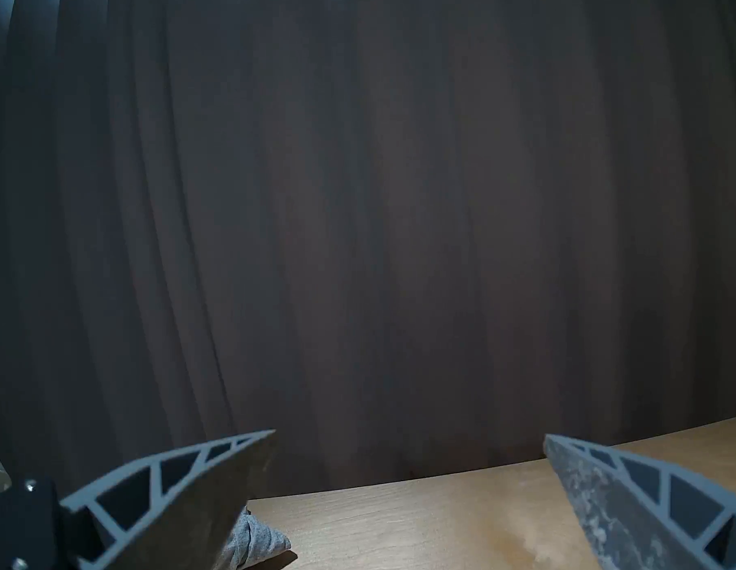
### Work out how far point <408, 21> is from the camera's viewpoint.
Approximately 94.0 centimeters.

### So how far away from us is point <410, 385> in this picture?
Approximately 102.7 centimeters.

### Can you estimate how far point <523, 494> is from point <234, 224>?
Approximately 86.2 centimeters.

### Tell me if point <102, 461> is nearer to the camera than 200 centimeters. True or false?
True.

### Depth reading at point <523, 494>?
Approximately 38.7 centimeters.

